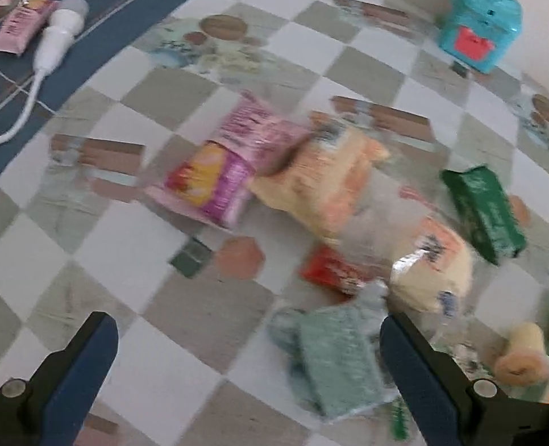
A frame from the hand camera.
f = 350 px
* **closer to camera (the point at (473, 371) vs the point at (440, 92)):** The point at (473, 371).
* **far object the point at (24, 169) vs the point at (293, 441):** The point at (24, 169).
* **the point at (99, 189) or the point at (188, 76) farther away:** The point at (188, 76).
